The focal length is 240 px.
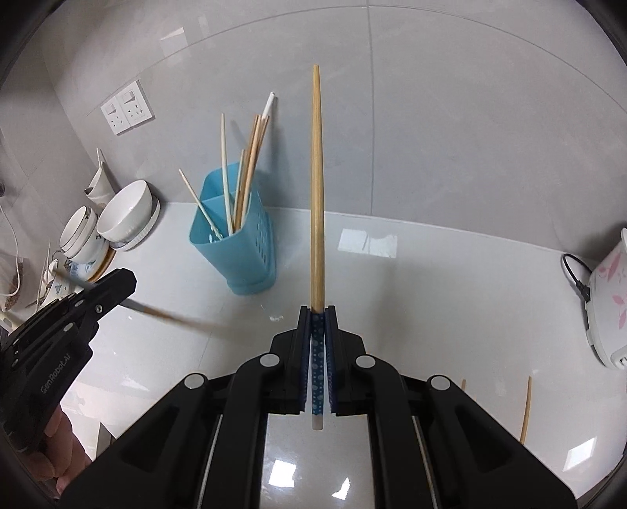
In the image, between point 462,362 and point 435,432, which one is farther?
point 462,362

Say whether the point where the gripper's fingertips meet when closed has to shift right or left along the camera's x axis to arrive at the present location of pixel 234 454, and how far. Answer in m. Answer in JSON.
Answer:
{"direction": "left", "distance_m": 0.020}

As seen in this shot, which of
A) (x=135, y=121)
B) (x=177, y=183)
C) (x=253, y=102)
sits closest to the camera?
(x=253, y=102)

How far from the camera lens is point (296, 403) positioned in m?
0.061

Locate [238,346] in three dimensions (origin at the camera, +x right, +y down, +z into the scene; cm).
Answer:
(-11.5, 13.0, 31.5)

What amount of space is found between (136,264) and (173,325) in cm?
21.4

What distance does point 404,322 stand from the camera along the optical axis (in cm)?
30.6

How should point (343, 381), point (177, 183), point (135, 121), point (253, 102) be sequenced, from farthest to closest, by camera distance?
point (177, 183), point (135, 121), point (253, 102), point (343, 381)

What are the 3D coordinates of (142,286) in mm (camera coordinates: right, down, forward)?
(-360, 65, 396)

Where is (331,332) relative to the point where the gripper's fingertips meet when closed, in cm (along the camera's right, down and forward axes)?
(0.4, -0.5, -3.4)

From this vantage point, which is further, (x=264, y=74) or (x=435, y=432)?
(x=264, y=74)

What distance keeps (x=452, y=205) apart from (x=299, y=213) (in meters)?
0.268

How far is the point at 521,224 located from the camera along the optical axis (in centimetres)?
30.9

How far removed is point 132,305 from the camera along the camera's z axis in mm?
374

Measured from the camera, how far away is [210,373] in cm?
29.3

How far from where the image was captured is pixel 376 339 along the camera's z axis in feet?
0.982

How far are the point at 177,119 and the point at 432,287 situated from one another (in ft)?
1.629

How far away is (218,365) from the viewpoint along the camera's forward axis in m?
0.299

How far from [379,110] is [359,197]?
15.6cm

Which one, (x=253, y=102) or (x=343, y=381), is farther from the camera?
(x=253, y=102)

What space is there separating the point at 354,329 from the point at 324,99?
0.302m

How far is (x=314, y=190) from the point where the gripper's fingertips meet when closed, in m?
0.072

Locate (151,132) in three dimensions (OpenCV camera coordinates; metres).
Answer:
(-0.329, -0.240, 0.345)

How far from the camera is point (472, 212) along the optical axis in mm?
334

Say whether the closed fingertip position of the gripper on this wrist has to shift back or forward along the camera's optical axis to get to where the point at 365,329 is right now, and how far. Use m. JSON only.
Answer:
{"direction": "forward", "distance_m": 0.180}

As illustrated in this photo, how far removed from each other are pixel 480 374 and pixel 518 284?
0.170 m

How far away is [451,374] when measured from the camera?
253mm
